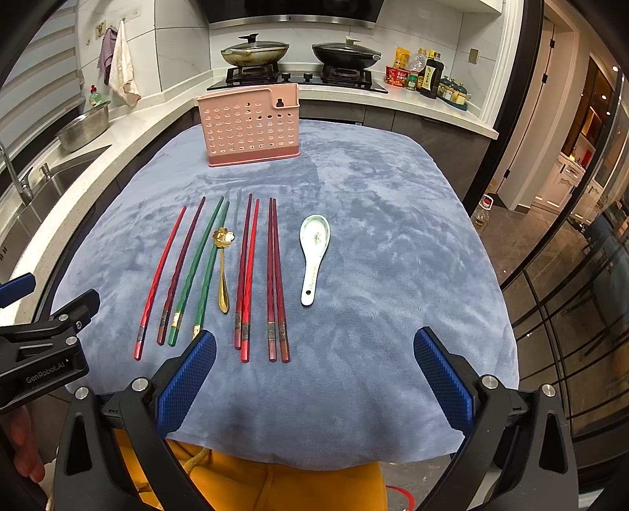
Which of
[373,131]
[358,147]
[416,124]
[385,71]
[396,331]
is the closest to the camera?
[396,331]

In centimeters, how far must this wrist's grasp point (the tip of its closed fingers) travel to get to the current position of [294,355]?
10.7

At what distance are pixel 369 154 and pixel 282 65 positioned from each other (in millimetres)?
1095

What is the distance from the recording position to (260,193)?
36.4 centimetres

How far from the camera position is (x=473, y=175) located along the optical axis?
38.98 inches

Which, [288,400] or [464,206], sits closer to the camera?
[288,400]

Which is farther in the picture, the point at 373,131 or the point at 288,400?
the point at 373,131

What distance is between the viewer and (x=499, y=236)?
5.035ft

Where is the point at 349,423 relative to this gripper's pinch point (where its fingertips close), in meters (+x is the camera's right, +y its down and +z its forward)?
(0.028, 0.104, 0.052)

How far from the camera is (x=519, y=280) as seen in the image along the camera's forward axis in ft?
4.107

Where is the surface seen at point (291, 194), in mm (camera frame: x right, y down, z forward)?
(-39, -107, 364)

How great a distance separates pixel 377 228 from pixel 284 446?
11.26 inches

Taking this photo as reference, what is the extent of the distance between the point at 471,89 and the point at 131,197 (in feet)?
5.024

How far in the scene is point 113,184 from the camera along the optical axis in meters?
0.412

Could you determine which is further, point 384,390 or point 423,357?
point 384,390

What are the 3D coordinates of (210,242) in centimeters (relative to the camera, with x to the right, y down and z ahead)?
(-14.1, -2.9, 30.4)

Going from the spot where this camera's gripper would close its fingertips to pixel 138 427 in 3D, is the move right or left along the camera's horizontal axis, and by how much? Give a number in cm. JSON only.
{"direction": "left", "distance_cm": 5.2}

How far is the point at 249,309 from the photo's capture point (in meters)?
0.246

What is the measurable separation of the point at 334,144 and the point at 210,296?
41.1 centimetres

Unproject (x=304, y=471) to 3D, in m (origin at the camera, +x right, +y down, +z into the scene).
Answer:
(-0.011, 0.184, 0.159)

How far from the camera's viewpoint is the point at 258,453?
163 mm

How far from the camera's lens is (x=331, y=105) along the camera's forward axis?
0.779 m

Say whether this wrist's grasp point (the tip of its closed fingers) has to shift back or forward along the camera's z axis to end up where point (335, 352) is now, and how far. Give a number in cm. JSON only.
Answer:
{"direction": "forward", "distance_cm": 9.6}

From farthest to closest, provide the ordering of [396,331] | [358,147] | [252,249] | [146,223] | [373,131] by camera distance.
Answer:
[373,131] > [358,147] > [146,223] > [252,249] > [396,331]

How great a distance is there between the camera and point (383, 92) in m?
0.794

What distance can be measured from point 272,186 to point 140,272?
9.49 inches

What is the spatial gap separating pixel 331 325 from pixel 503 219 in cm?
226.6
